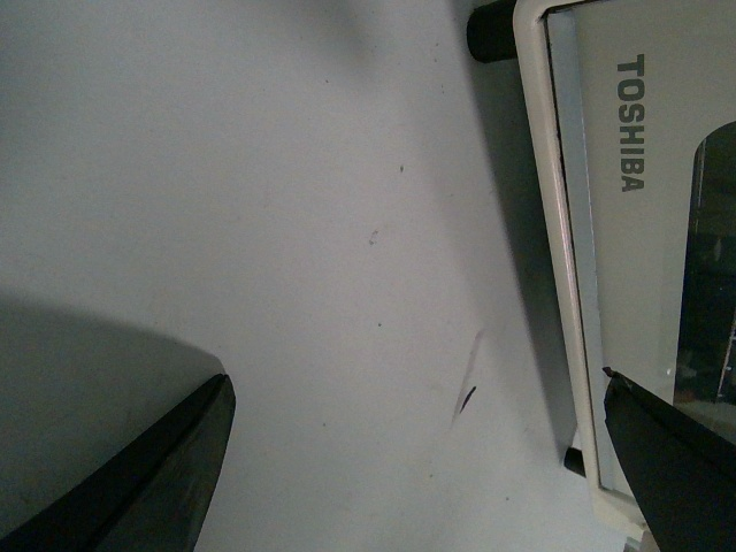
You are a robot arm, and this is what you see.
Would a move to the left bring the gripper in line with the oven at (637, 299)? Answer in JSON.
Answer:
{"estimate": false}
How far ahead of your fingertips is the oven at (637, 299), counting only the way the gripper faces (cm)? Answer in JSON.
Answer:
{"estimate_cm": 6.1}
